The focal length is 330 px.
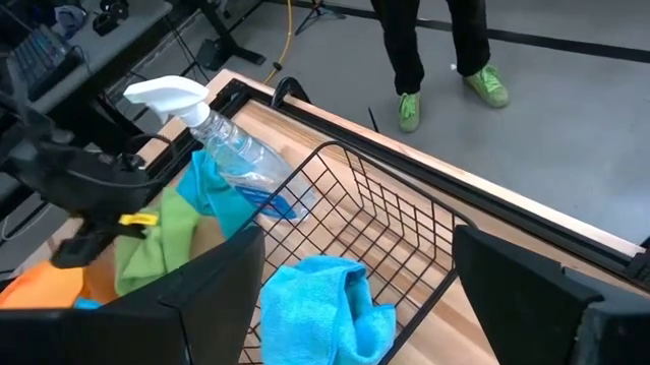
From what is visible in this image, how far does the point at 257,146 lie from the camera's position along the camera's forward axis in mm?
413

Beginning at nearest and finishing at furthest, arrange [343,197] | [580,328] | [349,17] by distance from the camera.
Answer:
[580,328] → [343,197] → [349,17]

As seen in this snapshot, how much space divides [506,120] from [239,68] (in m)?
2.014

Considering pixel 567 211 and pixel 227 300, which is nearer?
pixel 227 300

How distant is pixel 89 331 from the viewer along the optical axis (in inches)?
1.56

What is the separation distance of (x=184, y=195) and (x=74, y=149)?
290mm

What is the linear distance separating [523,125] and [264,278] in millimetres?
1423

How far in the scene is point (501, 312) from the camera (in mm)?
80

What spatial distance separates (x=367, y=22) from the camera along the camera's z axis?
92.57 inches

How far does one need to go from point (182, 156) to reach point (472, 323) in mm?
637

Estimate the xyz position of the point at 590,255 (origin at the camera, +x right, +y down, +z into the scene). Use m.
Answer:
(0.284, 0.078, 0.343)

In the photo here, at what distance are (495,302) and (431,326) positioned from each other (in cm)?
33.1

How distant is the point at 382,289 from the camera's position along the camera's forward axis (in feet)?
1.365

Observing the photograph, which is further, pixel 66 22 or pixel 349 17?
pixel 349 17

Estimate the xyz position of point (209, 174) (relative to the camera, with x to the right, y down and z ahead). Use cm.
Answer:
(-20.8, -1.5, 59.8)

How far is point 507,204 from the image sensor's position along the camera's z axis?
401 millimetres

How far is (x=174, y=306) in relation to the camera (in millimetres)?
59

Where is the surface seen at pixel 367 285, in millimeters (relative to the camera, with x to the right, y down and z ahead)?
(53, 128, 408)

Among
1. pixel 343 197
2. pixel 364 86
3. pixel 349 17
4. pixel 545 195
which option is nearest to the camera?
pixel 343 197

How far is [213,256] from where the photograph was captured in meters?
0.081

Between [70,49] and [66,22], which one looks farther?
[66,22]

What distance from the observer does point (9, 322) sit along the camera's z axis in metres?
0.036

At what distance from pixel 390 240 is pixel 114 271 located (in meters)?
0.522
